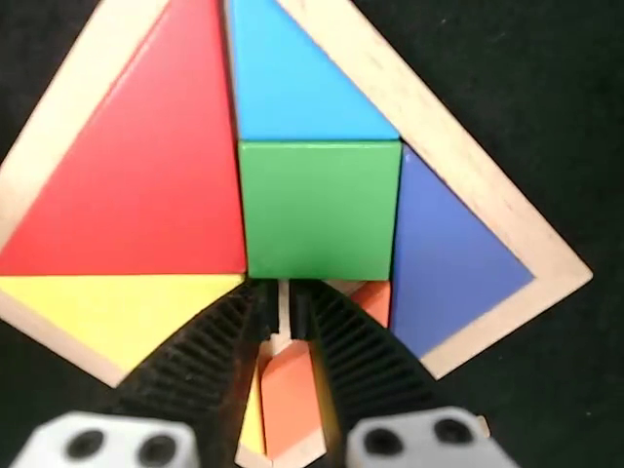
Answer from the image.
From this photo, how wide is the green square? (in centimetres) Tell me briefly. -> Looks like 4 cm.
